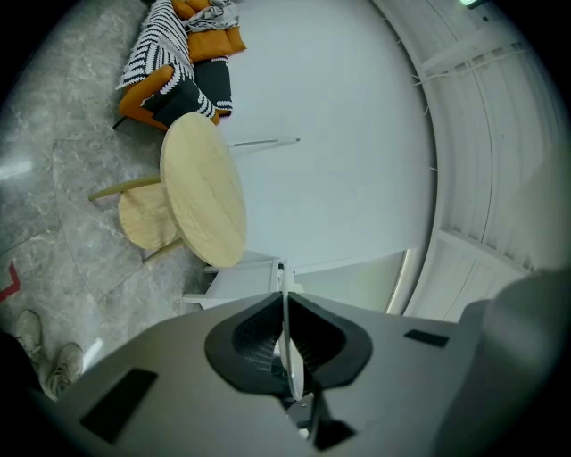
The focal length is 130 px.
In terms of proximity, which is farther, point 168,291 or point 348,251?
point 348,251

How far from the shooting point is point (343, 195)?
3.543ft

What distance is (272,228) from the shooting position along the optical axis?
1156 mm

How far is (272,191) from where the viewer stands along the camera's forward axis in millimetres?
1059

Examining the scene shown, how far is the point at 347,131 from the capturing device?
908mm

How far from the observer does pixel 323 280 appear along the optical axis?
4.741ft

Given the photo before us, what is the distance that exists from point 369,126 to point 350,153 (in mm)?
343

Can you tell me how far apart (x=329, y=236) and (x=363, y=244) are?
0.390 m

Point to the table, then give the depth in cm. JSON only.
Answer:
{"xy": [202, 192], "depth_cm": 34.3}

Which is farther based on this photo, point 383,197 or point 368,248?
point 368,248

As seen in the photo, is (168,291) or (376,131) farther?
(376,131)

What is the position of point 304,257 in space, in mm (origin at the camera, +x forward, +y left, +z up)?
(1256, -190, -280)

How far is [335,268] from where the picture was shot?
1.398 m

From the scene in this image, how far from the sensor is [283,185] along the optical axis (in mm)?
1046

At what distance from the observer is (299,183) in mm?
1043

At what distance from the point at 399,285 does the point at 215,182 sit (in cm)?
244.0

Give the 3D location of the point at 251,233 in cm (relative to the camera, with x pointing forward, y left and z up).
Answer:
(116.8, 29.7, -4.6)

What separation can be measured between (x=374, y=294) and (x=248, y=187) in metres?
2.093
